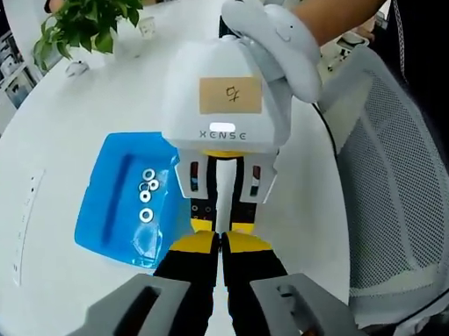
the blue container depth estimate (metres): 0.210
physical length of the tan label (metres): 0.025
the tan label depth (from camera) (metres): 0.073
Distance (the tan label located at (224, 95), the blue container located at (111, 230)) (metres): 0.246
